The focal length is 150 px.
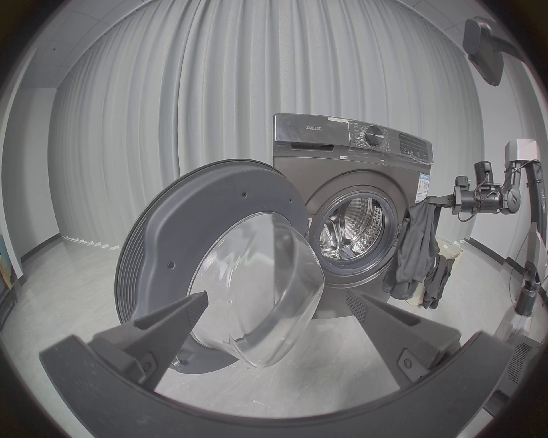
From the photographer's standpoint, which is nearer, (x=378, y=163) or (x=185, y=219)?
(x=185, y=219)

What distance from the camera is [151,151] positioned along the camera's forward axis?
0.813 metres

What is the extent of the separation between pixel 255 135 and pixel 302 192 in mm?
654

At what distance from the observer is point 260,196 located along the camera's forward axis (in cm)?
23.8

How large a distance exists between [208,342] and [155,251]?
6.82 inches

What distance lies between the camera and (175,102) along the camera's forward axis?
0.707 m

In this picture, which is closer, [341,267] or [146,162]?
[341,267]

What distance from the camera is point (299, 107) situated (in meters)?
0.771

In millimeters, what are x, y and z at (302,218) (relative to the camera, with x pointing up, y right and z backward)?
(2, 76, -380)

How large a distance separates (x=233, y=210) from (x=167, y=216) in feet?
0.286

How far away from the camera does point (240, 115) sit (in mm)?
809

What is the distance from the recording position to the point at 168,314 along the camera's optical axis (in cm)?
5.9

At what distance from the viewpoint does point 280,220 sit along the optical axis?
0.297m

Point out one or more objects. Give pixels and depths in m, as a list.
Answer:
- open door (229, 245): 0.207 m

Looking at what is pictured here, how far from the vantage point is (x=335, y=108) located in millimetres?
772

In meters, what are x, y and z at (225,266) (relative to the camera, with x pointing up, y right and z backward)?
(-0.070, -0.070, -0.208)

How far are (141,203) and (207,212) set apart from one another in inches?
49.76

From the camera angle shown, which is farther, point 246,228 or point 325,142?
point 325,142
